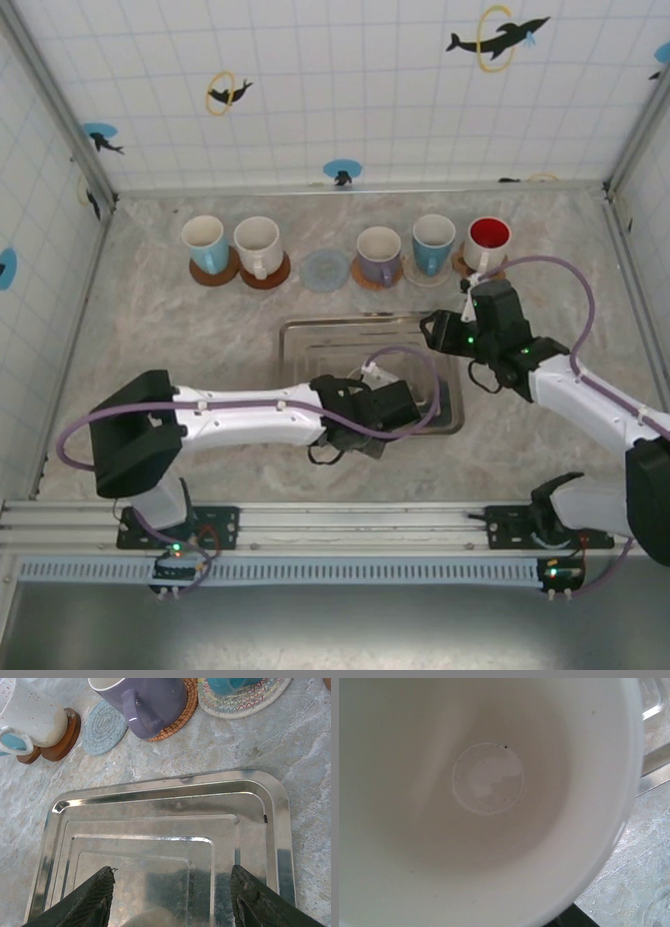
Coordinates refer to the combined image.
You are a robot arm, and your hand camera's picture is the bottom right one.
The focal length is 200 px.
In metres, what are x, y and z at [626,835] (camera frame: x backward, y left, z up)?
(-0.139, -0.085, -0.022)

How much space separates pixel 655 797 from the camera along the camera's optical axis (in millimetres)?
136

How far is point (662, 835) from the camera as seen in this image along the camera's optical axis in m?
0.138

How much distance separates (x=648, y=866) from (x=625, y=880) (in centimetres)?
1.8

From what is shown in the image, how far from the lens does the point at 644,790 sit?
0.135 m

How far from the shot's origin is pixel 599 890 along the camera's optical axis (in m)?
0.143

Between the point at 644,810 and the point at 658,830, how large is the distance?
0.017 meters

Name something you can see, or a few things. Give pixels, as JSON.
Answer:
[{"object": "white cup", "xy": [489, 776]}]

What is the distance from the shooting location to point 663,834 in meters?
0.138

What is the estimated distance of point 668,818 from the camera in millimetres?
137

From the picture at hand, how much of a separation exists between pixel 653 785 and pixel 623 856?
0.052 m

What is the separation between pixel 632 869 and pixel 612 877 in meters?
0.015

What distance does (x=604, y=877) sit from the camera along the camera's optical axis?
0.466ft

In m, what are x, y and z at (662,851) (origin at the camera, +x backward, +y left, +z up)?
(-0.139, -0.110, -0.034)

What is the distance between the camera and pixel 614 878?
14.2cm
